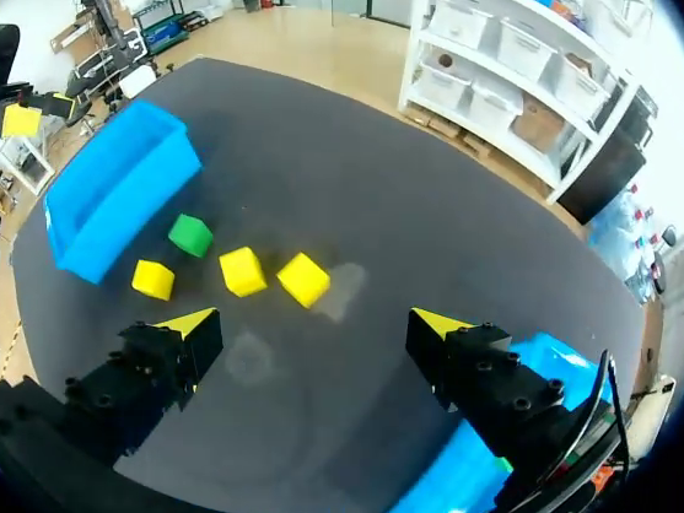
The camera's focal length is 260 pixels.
For the rearmost yellow cube at column 305, row 279, the width is 4 cm.
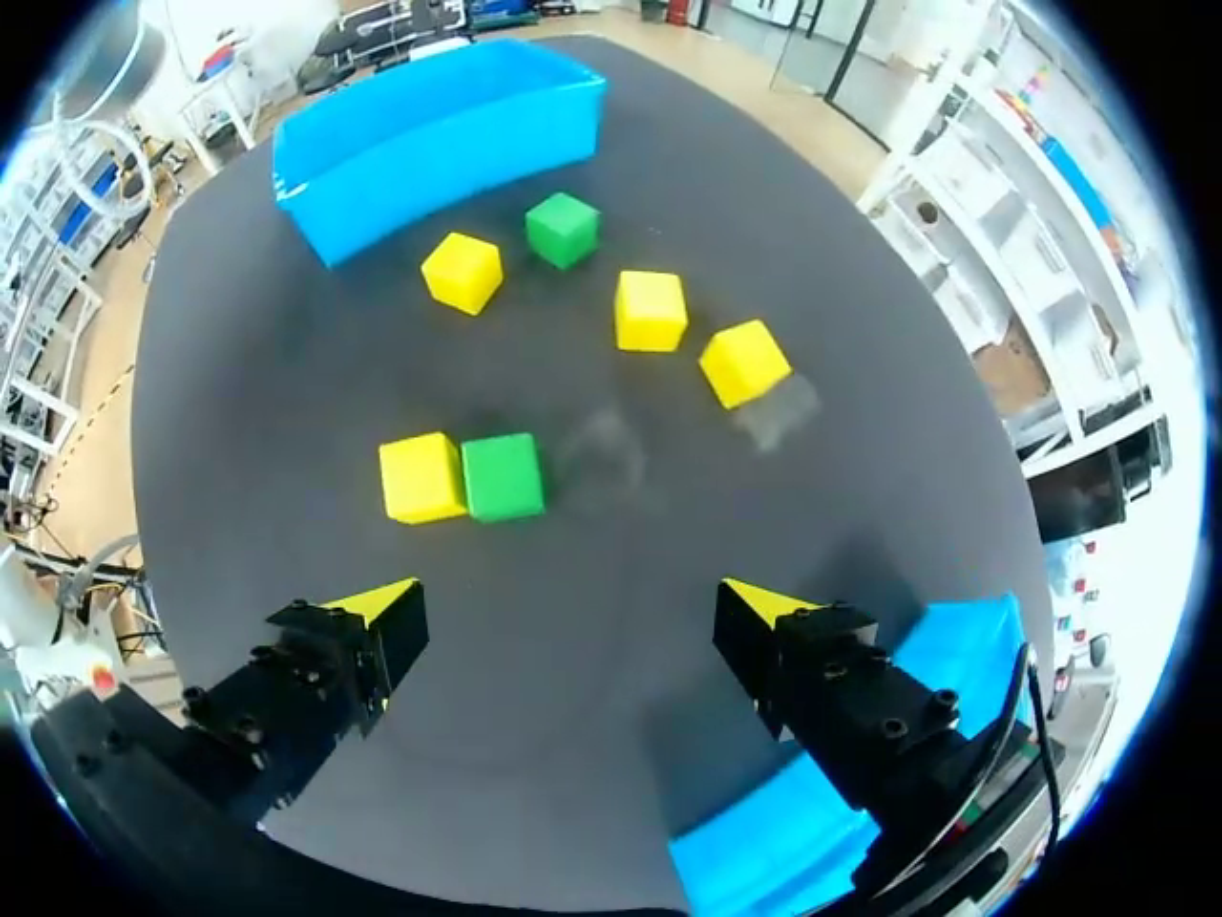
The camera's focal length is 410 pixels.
For the green cube at column 506, row 476, the width is 3 cm.
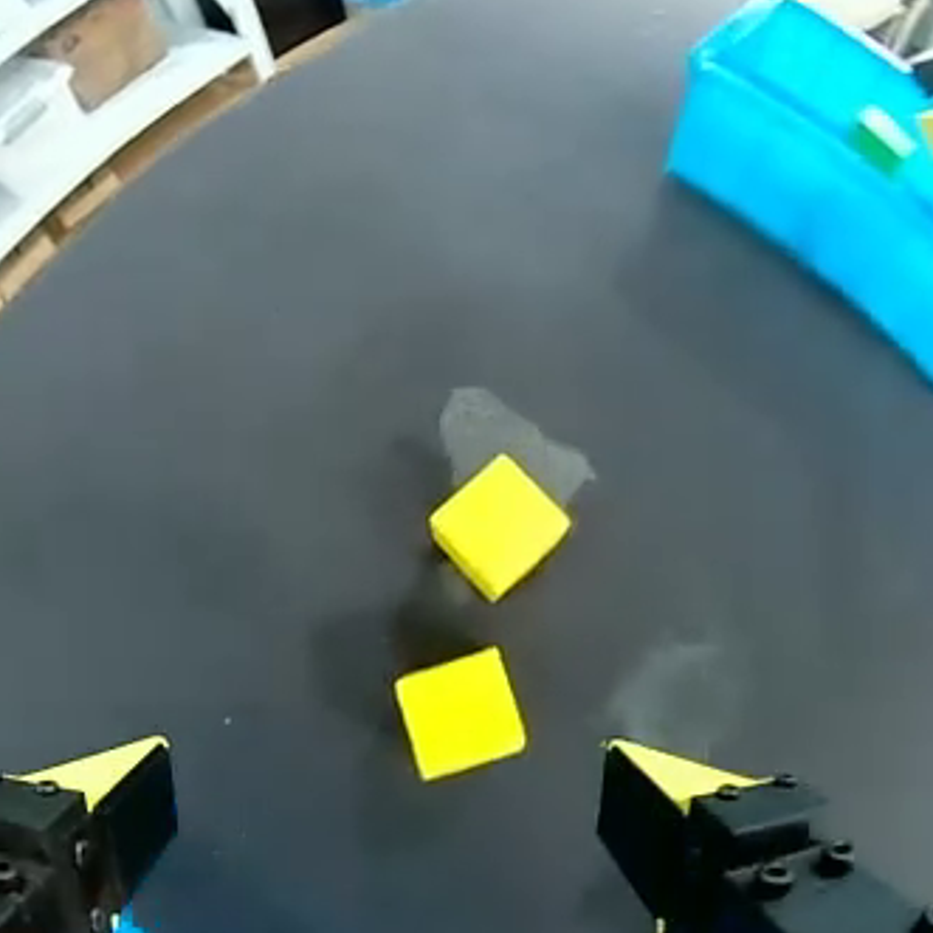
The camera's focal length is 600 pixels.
For the yellow cube at column 460, row 711, the width is 3 cm.
